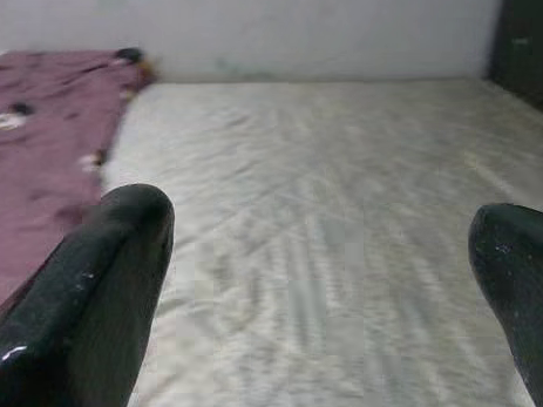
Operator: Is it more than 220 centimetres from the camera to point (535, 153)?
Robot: No
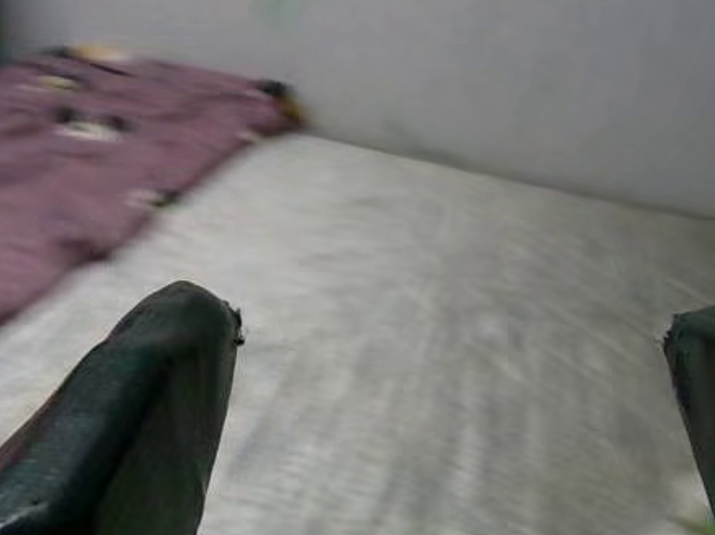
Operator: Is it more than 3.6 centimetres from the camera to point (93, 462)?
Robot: Yes
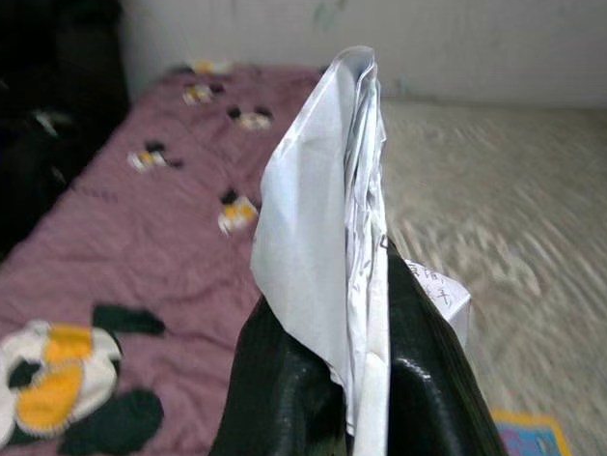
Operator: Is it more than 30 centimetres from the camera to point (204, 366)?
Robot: Yes
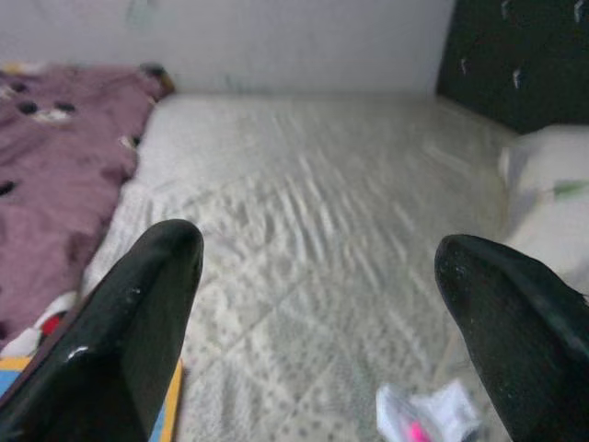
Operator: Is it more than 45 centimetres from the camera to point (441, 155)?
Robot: Yes
